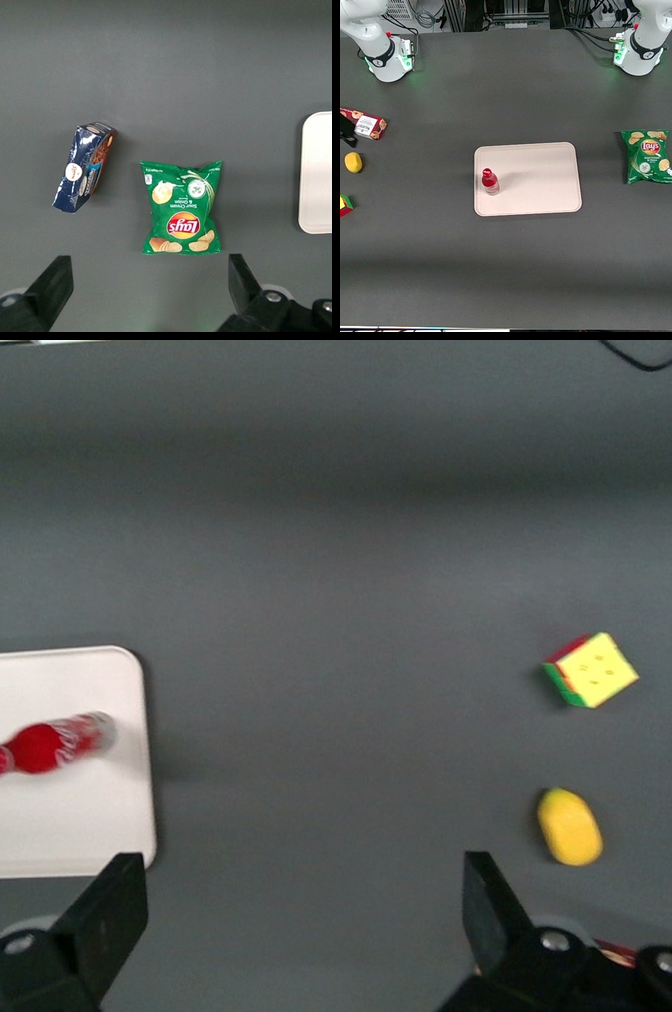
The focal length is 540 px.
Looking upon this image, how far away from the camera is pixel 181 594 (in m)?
0.62

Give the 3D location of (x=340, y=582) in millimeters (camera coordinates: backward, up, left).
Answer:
(-608, 105, -4)

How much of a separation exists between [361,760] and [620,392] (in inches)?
19.50

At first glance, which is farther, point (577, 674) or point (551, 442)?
point (551, 442)

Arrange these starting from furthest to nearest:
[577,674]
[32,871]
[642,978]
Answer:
[32,871]
[577,674]
[642,978]

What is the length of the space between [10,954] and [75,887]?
0.62 m

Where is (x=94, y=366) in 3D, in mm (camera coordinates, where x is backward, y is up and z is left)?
(-620, 359, 281)

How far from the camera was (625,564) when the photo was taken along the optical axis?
0.59 meters

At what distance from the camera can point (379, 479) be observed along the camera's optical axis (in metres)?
0.60

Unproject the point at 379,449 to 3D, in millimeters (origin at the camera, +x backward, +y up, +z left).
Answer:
(-604, 254, -48)

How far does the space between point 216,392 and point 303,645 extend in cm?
30.7

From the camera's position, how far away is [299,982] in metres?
0.61

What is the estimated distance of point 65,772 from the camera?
0.62 m

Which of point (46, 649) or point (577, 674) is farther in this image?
point (46, 649)

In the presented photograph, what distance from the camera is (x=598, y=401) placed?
589mm

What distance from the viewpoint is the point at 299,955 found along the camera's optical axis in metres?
0.61

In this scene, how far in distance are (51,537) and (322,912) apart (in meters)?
0.54

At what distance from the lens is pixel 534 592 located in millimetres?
596

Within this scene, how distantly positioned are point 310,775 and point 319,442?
1.231 ft

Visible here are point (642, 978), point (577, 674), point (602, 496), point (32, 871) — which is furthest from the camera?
point (32, 871)

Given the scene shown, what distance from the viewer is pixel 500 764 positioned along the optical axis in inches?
23.61

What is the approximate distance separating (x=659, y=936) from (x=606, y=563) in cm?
41.7
